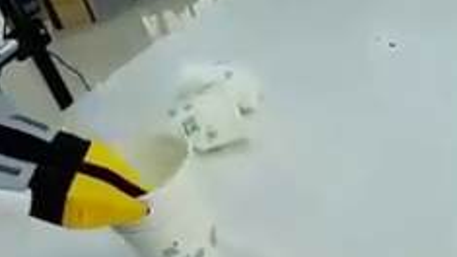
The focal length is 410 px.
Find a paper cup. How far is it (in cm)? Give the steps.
Position in the image: (174, 240)
Edges: (119, 232), (205, 202)
Size in the image = sqrt((205 - 119)^2 + (232 - 202)^2) = 91 px
True size: about 6.0 cm
Distance from the camera = focal length * true size / size in the image = 410 * 6.0 / 91 = 27.0 cm
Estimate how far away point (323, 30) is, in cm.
62.3
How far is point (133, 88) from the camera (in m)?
0.692
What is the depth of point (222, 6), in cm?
94.0
